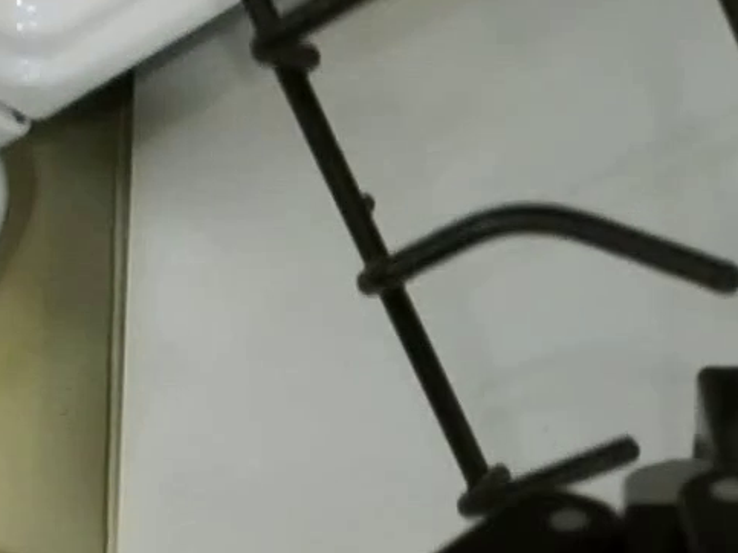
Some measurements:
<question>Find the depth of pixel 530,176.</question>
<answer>42.5cm.</answer>
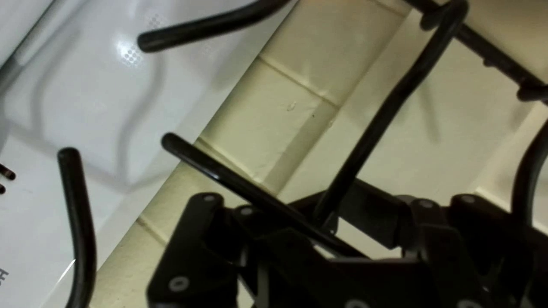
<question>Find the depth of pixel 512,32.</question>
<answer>20.3cm.</answer>
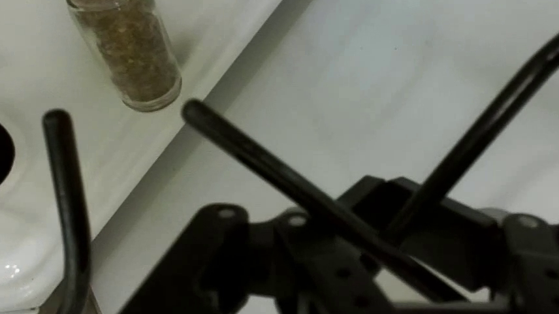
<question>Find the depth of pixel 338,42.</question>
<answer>34.4cm.</answer>
